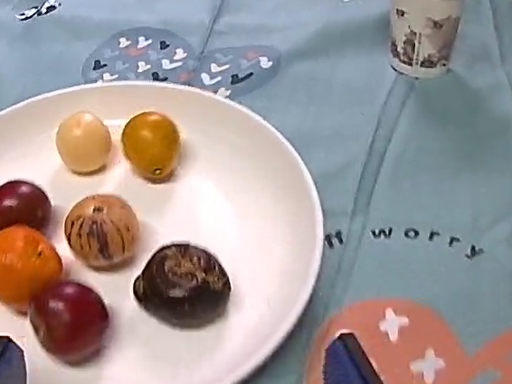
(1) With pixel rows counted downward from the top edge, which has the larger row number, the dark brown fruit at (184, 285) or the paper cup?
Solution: the dark brown fruit
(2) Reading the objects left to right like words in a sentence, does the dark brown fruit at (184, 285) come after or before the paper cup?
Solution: before
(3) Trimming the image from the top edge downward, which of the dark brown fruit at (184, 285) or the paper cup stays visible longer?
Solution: the dark brown fruit
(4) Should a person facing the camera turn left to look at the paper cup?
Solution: yes
